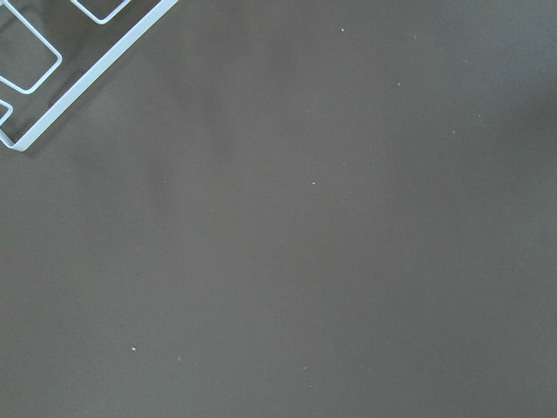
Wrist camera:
I want to know how far the point at [484, 43] is from the camera.
Answer:
Roughly 33.7 cm
Distance of the point at [227, 88] from the lens?
Answer:
Roughly 34.7 cm
Range to the point at [393, 89]?
Answer:
Roughly 33.9 cm
Straight-line distance, the point at [393, 89] to the point at [484, 43]?
Answer:
Roughly 8.4 cm
distance camera the point at [51, 109]
Answer:
Roughly 34.7 cm
